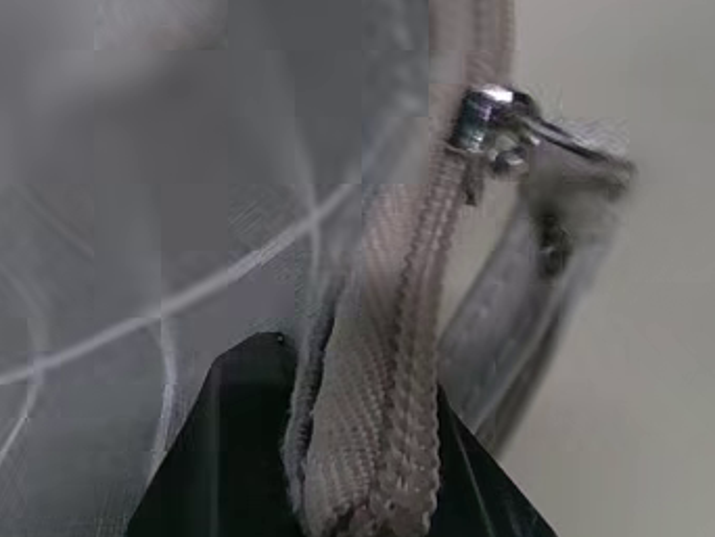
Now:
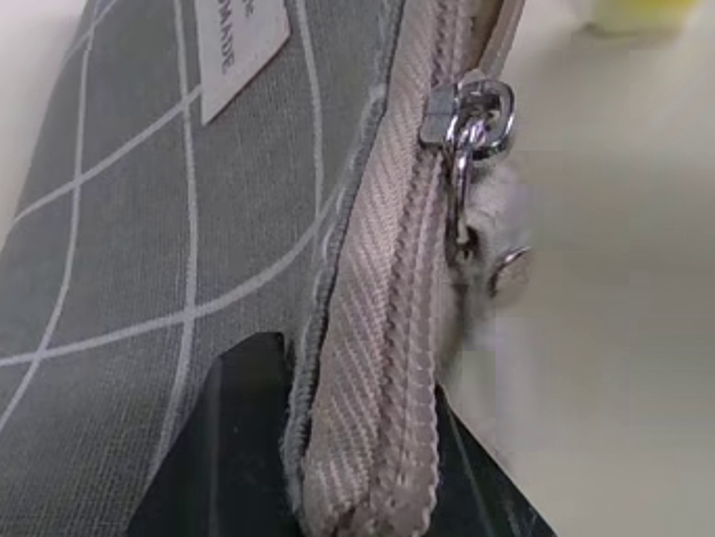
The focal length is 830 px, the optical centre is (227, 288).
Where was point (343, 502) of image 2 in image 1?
moved
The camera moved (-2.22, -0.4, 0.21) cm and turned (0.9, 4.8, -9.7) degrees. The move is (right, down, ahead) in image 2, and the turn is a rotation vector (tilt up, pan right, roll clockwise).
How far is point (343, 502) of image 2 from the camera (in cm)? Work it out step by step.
In image 1: it moved, so can't triangulate
Depth by eye ≈ 6.2 cm
